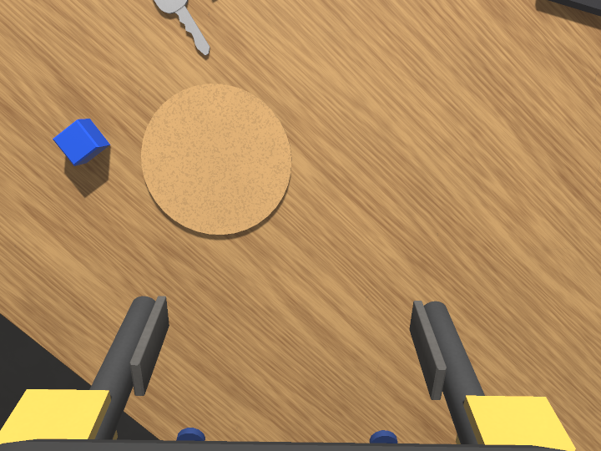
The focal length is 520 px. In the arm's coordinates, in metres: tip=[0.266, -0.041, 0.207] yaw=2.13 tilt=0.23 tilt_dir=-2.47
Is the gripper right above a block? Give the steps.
Block: at (81, 141)
Spot straight below the gripper: (300, 193)
Offset right in the picture: about -0.140 m
Offset up in the picture: about 0.033 m
Picture right, in the arm's axes = (cos(yaw), sin(yaw)) = (cos(2.13), sin(2.13)) = (-0.531, 0.848)
Picture up, in the arm's axes = (-sin(yaw), cos(yaw)) = (-0.848, -0.531)
Move = offset right * picture right + offset up * picture up = -0.140 * (-0.531, 0.848) + 0.033 * (-0.848, -0.531) = (0.046, -0.136) m
New position = tip + move = (0.266, -0.041) + (0.046, -0.136) = (0.312, -0.177) m
Length of the move = sqrt(0.046^2 + (-0.136)^2) = 0.144 m
Lined up (within 0.02 m)? 0.144 >= 0.02, so no
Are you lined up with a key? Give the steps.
Key: at (185, 20)
Spot straight below the gripper: (300, 193)
Offset right in the picture: about -0.076 m
Offset up in the picture: about 0.109 m
Picture right, in the arm's axes = (cos(yaw), sin(yaw)) = (cos(2.13), sin(2.13)) = (-0.531, 0.848)
Picture up, in the arm's axes = (-sin(yaw), cos(yaw)) = (-0.848, -0.531)
Move = offset right * picture right + offset up * picture up = -0.076 * (-0.531, 0.848) + 0.109 * (-0.848, -0.531) = (-0.052, -0.122) m
New position = tip + move = (0.266, -0.041) + (-0.052, -0.122) = (0.214, -0.163) m
Length of the move = sqrt((-0.052)^2 + (-0.122)^2) = 0.133 m
Lined up (within 0.02 m)? 0.133 >= 0.02, so no
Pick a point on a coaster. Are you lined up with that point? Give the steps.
Coaster: at (216, 159)
Spot straight below the gripper: (300, 193)
Offset right in the picture: about -0.057 m
Offset up in the picture: about 0.023 m
Picture right, in the arm's axes = (cos(yaw), sin(yaw)) = (cos(2.13), sin(2.13)) = (-0.531, 0.848)
Picture up, in the arm's axes = (-sin(yaw), cos(yaw)) = (-0.848, -0.531)
Move = offset right * picture right + offset up * picture up = -0.057 * (-0.531, 0.848) + 0.023 * (-0.848, -0.531) = (0.011, -0.061) m
New position = tip + move = (0.266, -0.041) + (0.011, -0.061) = (0.277, -0.102) m
Length of the move = sqrt(0.011^2 + (-0.061)^2) = 0.062 m
Lined up (within 0.02 m)? 0.062 >= 0.02, so no
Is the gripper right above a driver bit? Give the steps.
Driver bit: at (583, 5)
Spot straight below the gripper: (300, 193)
Offset right in the picture: about 0.170 m
Offset up in the picture: about 0.121 m
Picture right, in the arm's axes = (cos(yaw), sin(yaw)) = (cos(2.13), sin(2.13)) = (-0.531, 0.848)
Picture up, in the arm's axes = (-sin(yaw), cos(yaw)) = (-0.848, -0.531)
Move = offset right * picture right + offset up * picture up = 0.170 * (-0.531, 0.848) + 0.121 * (-0.848, -0.531) = (-0.193, 0.080) m
New position = tip + move = (0.266, -0.041) + (-0.193, 0.080) = (0.073, 0.039) m
Length of the move = sqrt((-0.193)^2 + 0.080^2) = 0.209 m
Lined up (within 0.02 m)? 0.209 >= 0.02, so no
